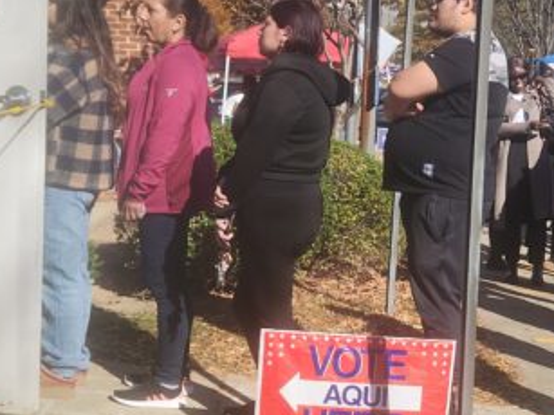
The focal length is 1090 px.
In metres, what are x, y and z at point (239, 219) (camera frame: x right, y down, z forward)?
(-0.15, 0.05, 4.54)

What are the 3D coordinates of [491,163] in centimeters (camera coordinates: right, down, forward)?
(124, -25, 618)

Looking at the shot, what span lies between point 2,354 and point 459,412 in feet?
6.04

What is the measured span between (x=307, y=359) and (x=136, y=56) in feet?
20.3

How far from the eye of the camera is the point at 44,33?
420cm

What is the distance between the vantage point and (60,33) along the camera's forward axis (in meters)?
4.87

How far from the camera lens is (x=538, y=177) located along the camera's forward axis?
8514 millimetres

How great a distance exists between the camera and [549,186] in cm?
851

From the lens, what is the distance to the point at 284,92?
439 cm

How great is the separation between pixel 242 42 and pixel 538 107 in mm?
9597

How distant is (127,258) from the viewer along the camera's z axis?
755cm

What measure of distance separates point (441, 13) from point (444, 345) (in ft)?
4.55

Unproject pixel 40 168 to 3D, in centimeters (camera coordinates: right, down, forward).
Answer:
(-91, -15, 434)

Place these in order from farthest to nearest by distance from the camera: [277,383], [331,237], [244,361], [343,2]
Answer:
[343,2] → [331,237] → [244,361] → [277,383]

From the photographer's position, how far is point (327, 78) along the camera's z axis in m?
4.53

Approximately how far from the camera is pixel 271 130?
436cm

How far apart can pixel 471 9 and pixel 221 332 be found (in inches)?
109

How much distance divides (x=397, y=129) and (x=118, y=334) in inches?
97.2

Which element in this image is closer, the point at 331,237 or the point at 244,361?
the point at 244,361

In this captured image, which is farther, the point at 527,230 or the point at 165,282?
the point at 527,230

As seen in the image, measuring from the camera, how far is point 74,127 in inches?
192

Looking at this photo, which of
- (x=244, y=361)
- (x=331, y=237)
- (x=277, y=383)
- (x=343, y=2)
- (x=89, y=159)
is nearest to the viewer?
(x=277, y=383)

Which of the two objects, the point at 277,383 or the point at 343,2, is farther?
the point at 343,2
